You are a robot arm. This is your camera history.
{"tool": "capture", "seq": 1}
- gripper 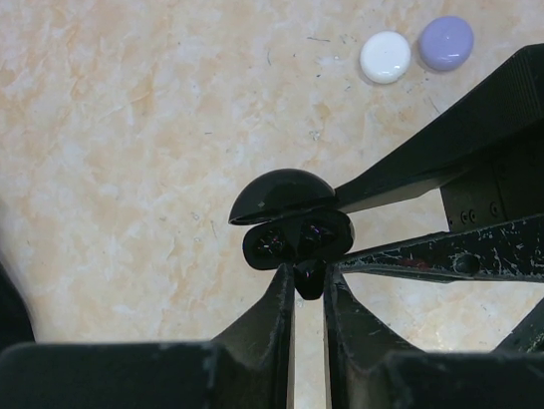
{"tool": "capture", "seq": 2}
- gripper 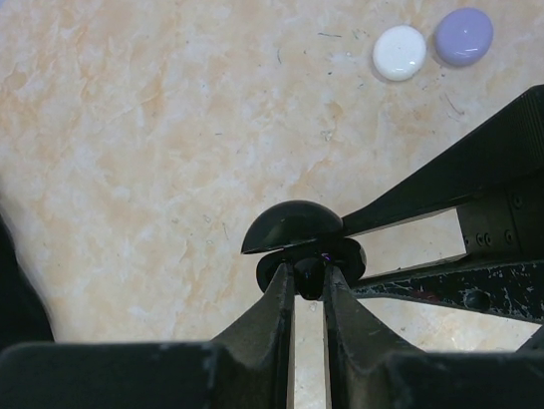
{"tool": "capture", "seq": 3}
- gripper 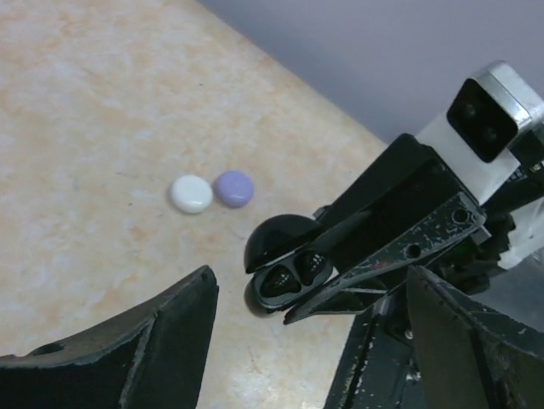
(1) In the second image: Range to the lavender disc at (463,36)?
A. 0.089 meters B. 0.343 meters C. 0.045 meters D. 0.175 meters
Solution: B
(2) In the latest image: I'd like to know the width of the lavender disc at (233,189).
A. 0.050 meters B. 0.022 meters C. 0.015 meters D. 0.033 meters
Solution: A
